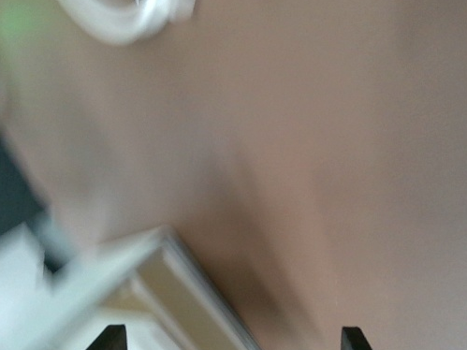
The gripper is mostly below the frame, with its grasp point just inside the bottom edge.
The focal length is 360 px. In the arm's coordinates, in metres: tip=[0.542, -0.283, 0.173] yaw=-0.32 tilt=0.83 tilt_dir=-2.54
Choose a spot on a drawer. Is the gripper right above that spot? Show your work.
Drawer: at (188, 317)
Spot straight below the gripper: (372, 157)
Offset right in the image ~ -0.202 m
Offset up in the image ~ -0.324 m
Image right, in the arm's axes = (cos(yaw), sin(yaw)) = (cos(-0.32), sin(-0.32)) = (0.949, -0.315)
Image up, in the arm's axes = (-sin(yaw), cos(yaw)) = (0.315, 0.949)
Move = offset right * image right + offset up * image up = -0.202 * (0.949, -0.315) + (-0.324) * (0.315, 0.949) = (-0.294, -0.244) m
New position = tip + move = (0.542, -0.283) + (-0.294, -0.244) = (0.248, -0.527) m
Distance to move = sqrt((-0.294)**2 + (-0.244)**2) = 0.382 m
Lined up (within 0.02 m)? 0.382 >= 0.02, so no
